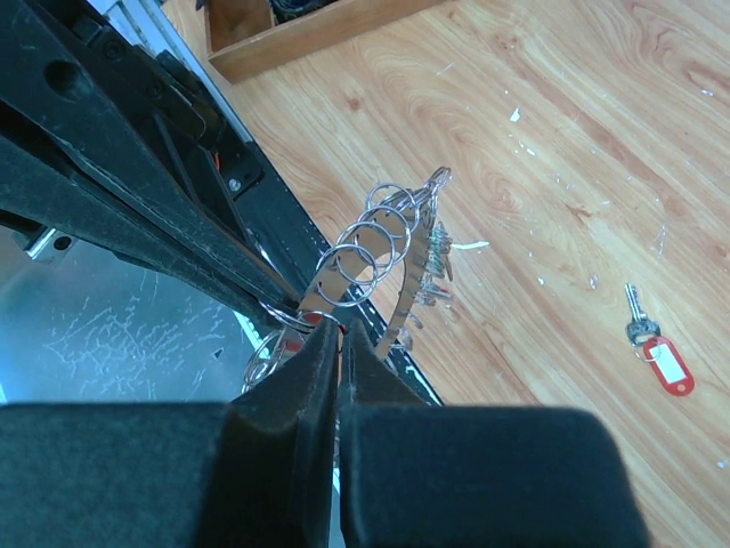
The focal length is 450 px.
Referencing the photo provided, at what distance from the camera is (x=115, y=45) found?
0.130 m

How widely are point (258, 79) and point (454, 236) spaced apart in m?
0.320

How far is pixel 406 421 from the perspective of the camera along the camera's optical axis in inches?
1.29

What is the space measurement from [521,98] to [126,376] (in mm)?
531

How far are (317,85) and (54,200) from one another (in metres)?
0.457

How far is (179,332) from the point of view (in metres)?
0.506

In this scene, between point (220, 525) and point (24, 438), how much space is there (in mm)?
16

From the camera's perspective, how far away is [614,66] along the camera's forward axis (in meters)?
0.414

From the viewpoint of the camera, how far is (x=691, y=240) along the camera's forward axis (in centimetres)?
36.7

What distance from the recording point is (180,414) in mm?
33

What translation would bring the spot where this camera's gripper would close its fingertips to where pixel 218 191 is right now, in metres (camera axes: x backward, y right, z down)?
(-0.008, -0.044, -0.048)

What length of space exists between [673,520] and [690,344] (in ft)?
0.443

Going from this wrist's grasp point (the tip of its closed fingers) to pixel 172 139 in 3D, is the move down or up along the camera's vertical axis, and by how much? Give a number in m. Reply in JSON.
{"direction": "up", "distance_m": 0.064}

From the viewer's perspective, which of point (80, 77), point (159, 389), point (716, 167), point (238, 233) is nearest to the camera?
point (80, 77)

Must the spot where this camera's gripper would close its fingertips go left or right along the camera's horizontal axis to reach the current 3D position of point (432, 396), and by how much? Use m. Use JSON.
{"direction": "right", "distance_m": 0.072}

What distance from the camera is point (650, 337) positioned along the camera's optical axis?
14.26 inches

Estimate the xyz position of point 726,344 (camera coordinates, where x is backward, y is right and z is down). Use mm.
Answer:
(-346, 288, 58)

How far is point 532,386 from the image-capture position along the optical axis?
38.4 cm

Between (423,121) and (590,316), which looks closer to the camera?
(590,316)

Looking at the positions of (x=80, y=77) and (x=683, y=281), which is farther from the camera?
(x=683, y=281)

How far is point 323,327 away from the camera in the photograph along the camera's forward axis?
13.3cm

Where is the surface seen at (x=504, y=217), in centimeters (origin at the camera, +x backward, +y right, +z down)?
(-42.0, 13.5, -5.1)

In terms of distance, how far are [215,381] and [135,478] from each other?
48.4 centimetres

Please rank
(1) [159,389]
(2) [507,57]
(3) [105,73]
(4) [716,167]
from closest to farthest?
1. (3) [105,73]
2. (4) [716,167]
3. (2) [507,57]
4. (1) [159,389]

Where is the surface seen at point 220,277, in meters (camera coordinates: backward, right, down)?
(-0.123, -0.039, 0.002)

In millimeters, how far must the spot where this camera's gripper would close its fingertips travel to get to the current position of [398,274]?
296
